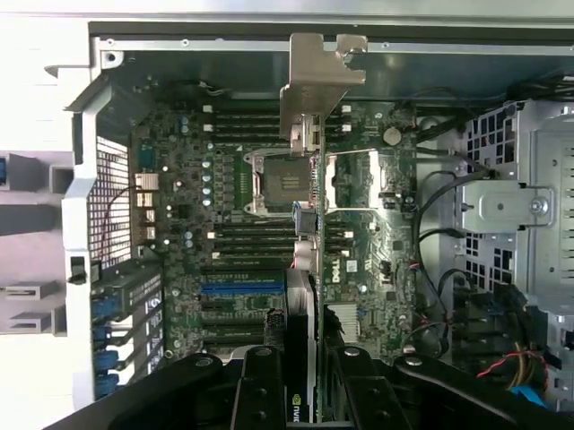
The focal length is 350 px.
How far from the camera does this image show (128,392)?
8.3 cm

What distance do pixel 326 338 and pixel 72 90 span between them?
234 mm

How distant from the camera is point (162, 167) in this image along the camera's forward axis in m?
0.385

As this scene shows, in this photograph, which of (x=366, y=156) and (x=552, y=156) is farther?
(x=366, y=156)

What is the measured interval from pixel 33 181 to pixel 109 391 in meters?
0.253

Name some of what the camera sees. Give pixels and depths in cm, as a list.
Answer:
- gpu (305, 313): 13.5 cm
- CPU socket (273, 184): 39.0 cm

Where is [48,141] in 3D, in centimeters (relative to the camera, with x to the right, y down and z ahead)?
(-27.0, -8.8, 39.8)

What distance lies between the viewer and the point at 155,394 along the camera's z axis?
0.083 metres

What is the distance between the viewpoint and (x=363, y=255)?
1.313 feet

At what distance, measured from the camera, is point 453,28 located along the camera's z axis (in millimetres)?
243

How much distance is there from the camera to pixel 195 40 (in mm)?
239

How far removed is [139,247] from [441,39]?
0.326m

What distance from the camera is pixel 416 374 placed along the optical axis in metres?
0.095

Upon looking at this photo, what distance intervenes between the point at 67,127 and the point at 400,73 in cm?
36.0

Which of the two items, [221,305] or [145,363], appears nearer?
[145,363]

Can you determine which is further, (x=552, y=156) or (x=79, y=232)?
(x=552, y=156)

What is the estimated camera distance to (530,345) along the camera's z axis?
0.323 metres

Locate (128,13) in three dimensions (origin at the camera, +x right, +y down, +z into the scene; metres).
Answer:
(-0.178, -0.232, 0.394)
